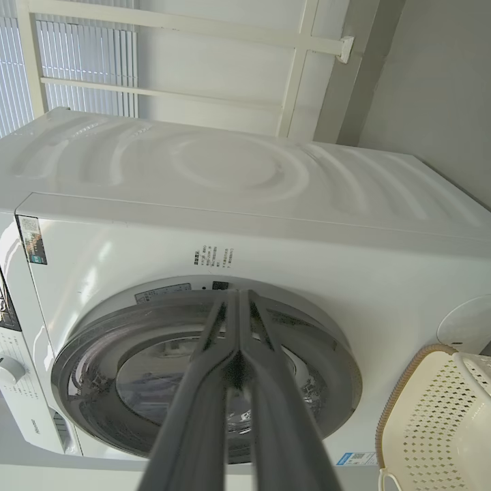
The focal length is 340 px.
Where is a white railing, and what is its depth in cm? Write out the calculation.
Position in the image: (302, 41)
Endpoints: (25, 68), (302, 68)
Size in the image = 302 - 25 = 277 px
True size ~ 81.8 cm
Distance from the camera = focal length * true size / size in the image = 340 * 81.8 / 277 = 100.4 cm
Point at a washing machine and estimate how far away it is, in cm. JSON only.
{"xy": [111, 217], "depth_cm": 38.7}
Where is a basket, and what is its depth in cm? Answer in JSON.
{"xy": [481, 432], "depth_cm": 52.4}
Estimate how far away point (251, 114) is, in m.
1.13
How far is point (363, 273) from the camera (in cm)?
41.9
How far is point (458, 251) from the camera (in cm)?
41.4
